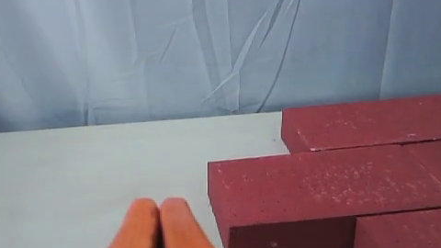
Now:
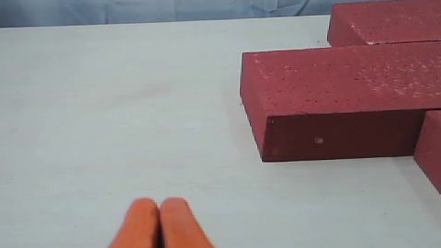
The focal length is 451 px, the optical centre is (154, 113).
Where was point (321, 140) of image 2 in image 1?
[275, 244]
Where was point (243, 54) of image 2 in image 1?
[209, 163]
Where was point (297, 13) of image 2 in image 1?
[257, 111]
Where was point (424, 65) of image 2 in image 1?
[356, 172]
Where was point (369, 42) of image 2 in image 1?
[312, 149]
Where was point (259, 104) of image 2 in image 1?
[222, 214]
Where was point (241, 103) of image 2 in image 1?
[209, 204]
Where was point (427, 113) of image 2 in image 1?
[358, 219]
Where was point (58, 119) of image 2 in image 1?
[48, 228]
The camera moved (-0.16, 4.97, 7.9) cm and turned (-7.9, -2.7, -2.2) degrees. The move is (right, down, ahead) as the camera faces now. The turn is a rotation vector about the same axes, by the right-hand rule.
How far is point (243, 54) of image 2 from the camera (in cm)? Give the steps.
Match in image 1: (209, 163)
Lens distortion: small
With the camera's turn undone = (209, 163) rotated by (7.9, 2.7, 2.2) degrees = (230, 103)
Parallax in y = 103 - 54 = 49 px
Pixels from centre = 103 - 113 = -10 px
Depth = (focal length × move down - pixels from centre × move ahead) / parallax = (451 × 4.97 - (-10) × 7.9) / 49 = (2241.47 - (-79)) / 49 = 2320.47 / 49 = 47.4 cm
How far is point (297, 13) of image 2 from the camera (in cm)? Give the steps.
Match in image 1: (257, 111)
Lens distortion: small
With the camera's turn undone = (257, 111) rotated by (7.9, 2.7, 2.2) degrees = (282, 52)
Parallax in y = 52 - 13 = 39 px
Pixels from centre = 52 - 113 = -61 px
Depth = (focal length × move down - pixels from centre × move ahead) / parallax = (451 × 4.97 - (-61) × 7.9) / 39 = (2241.47 - (-481.9)) / 39 = 2723.37 / 39 = 69.8 cm
